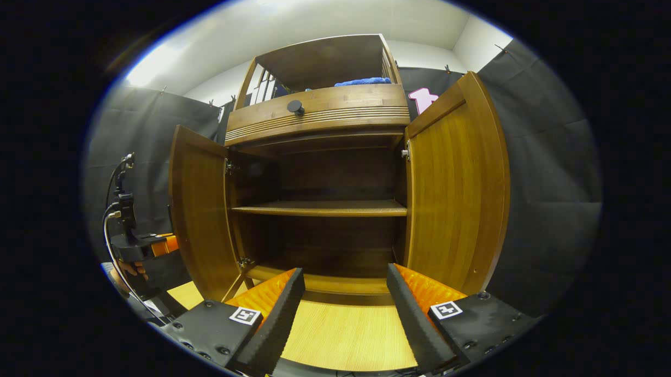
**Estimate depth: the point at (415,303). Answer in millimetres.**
73

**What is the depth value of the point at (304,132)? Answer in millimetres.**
436

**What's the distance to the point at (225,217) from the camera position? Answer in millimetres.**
467

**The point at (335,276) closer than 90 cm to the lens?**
yes

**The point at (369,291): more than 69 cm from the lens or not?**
no

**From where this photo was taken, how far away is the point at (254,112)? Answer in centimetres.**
45.2

